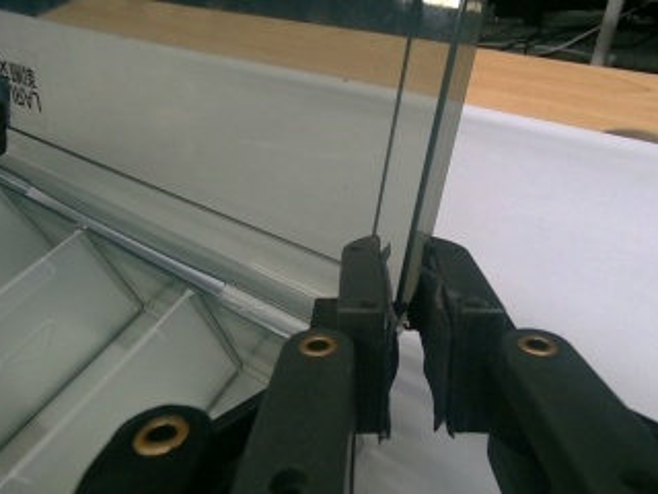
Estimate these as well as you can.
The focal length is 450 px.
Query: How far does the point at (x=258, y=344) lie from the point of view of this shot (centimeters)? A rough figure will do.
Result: It's 13 cm away.
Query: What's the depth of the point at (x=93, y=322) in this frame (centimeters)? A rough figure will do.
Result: Somewhere near 15 cm.
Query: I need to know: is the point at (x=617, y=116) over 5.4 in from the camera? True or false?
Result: True.
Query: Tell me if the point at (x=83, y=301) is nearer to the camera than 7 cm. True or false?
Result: False.
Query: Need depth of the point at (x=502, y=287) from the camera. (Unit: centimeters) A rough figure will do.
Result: I'd estimate 15 cm.
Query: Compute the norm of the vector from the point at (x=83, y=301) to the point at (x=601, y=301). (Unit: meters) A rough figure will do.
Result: It comes to 0.17 m.
